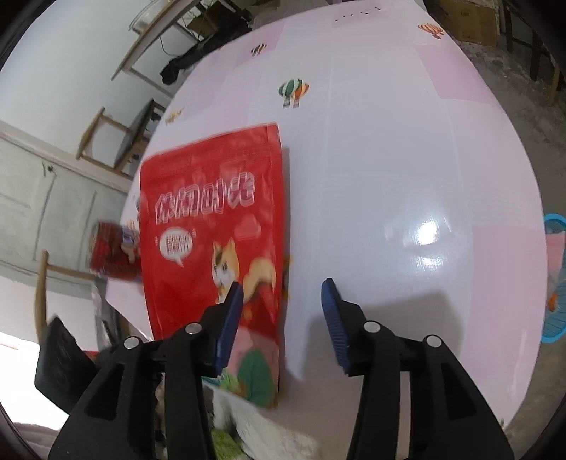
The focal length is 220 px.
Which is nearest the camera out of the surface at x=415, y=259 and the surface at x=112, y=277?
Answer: surface at x=415, y=259
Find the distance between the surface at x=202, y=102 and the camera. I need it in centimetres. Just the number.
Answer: 32.3
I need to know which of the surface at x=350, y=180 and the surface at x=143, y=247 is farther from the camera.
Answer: surface at x=143, y=247
